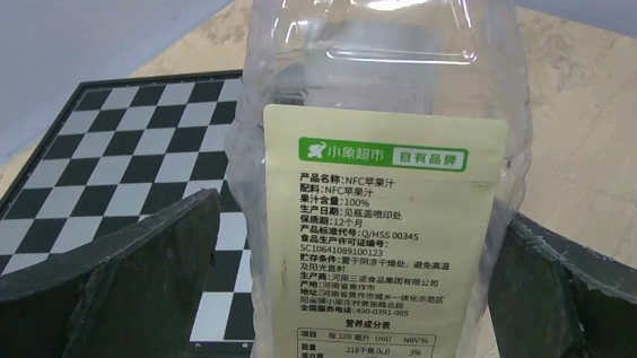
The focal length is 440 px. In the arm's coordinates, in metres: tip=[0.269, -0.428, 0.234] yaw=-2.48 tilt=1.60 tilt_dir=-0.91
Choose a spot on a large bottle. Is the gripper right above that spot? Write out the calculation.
Large bottle: at (384, 61)
Where the gripper would land: (344, 204)
Offset right in the image ≈ 0.021 m
Offset up in the image ≈ -0.002 m
Image right, in the arm's axes = (cos(yaw), sin(yaw)) = (cos(-2.48), sin(-2.48)) = (-0.789, -0.614)
Image up, in the arm's axes = (-sin(yaw), cos(yaw)) = (0.614, -0.789)
Move = offset right × image right + offset up × image up = 0.021 × (-0.789, -0.614) + (-0.002) × (0.614, -0.789) = (-0.018, -0.011) m
Target = tip + move = (0.269, -0.428) + (-0.018, -0.011) = (0.251, -0.439) m
Distance to move = √((-0.018)² + (-0.011)²) = 0.021 m
Lined up (within 0.02 m)? 0.021 ≥ 0.02, so no
